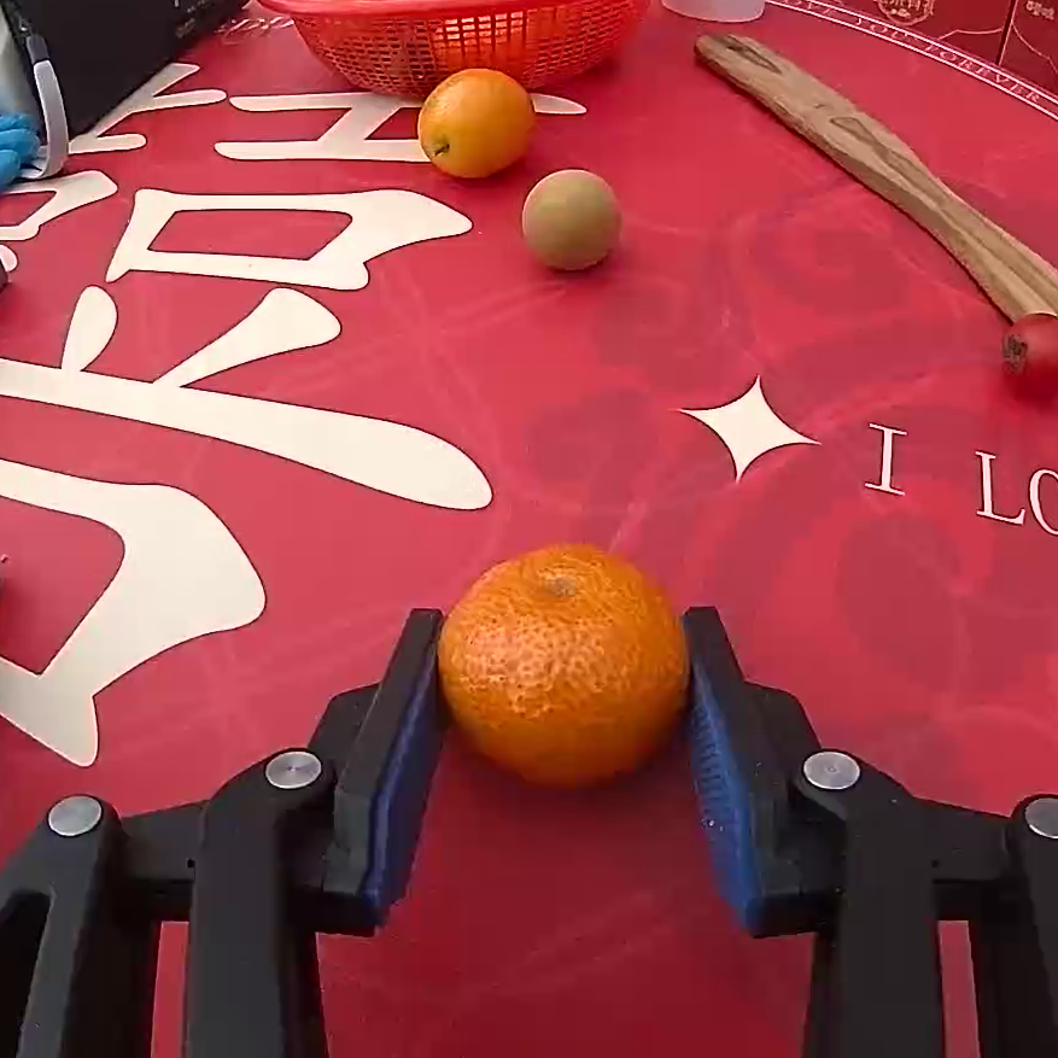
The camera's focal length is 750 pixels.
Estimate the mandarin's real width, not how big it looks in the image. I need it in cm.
approx. 3.4 centimeters
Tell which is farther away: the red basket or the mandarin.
the red basket
